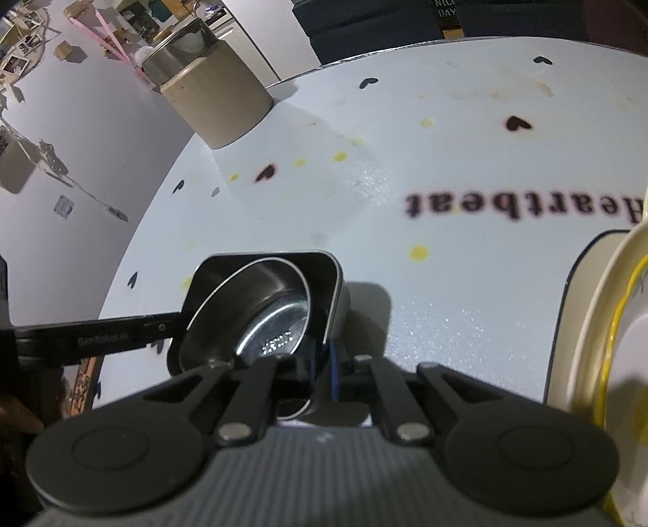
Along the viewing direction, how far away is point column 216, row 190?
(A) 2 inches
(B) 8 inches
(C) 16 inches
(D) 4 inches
(C)
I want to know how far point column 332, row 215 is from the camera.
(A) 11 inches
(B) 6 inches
(A)
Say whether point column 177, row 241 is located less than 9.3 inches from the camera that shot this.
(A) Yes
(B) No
(B)
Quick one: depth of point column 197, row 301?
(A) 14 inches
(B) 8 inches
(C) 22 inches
(B)
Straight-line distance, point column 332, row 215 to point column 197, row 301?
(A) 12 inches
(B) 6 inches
(B)
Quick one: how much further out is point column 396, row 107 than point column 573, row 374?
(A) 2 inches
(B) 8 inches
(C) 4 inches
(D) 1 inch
(B)
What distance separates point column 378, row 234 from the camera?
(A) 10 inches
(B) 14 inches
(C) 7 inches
(A)
